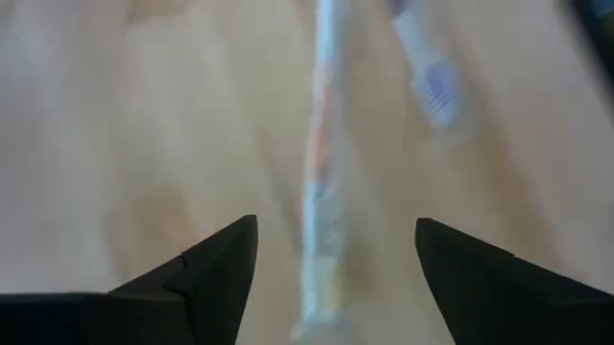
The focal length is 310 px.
**Question:** Estimate how far from the lens the surface at x=133, y=235 is. (Unit: metres) Round it.
**Answer:** 0.19

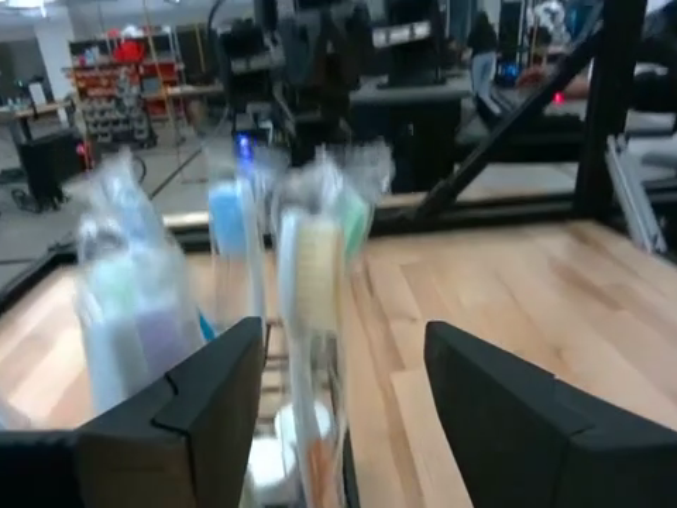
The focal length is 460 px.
**Question:** Estimate how far from the lens the surface at x=200, y=446 is. (Unit: metres) Round it.
**Answer:** 0.06

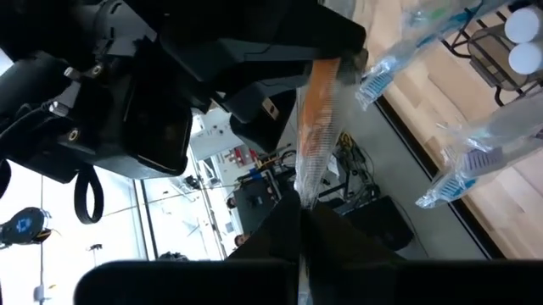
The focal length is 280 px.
**Question:** Estimate how far from the lens the surface at x=416, y=137 is. (Unit: metres) Round it.
**Answer:** 0.56

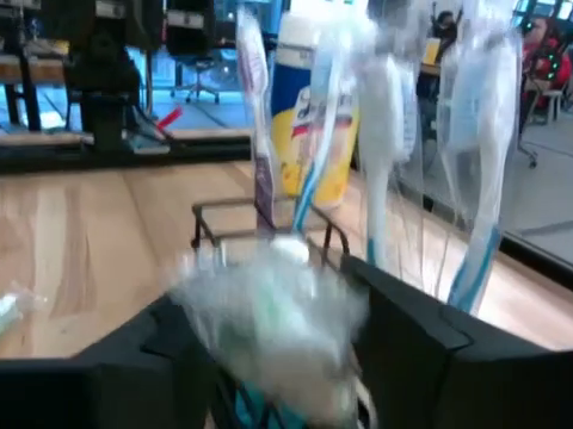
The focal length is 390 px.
**Question:** Estimate how far from the lens the surface at x=265, y=327 is. (Unit: metres) Round it.
**Answer:** 0.08

